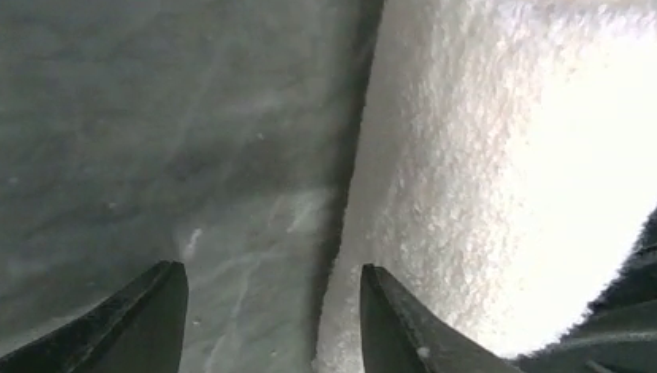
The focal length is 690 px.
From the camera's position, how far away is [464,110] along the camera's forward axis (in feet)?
0.403

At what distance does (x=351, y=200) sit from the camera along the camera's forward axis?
0.167 metres

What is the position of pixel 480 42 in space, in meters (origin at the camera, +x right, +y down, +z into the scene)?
(0.025, -0.024, 0.116)

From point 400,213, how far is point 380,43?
0.036 meters

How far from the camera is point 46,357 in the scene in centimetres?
8.8

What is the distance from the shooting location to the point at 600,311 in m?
0.171

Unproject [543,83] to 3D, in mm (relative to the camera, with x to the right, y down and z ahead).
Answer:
(35, -17, 113)

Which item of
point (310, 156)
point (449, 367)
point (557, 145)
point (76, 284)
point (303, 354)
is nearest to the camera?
point (449, 367)

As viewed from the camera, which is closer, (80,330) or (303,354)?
(80,330)

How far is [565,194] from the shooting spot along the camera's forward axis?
0.127m

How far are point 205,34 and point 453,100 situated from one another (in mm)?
49

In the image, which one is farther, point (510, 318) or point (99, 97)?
point (510, 318)

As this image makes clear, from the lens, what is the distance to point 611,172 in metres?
0.124

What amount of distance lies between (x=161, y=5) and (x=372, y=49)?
5.4 cm

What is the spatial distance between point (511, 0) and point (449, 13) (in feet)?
0.034

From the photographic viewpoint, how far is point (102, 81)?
4.90 inches

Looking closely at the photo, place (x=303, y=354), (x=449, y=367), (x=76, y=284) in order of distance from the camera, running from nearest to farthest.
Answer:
(x=449, y=367), (x=76, y=284), (x=303, y=354)

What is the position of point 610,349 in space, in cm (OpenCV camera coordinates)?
(6.7, 3.9, 16.5)

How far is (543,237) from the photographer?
136 mm

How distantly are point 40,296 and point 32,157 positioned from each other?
1.25 inches

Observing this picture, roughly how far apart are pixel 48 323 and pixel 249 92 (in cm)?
6.5

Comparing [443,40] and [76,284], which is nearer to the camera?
[443,40]

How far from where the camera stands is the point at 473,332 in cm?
15.3
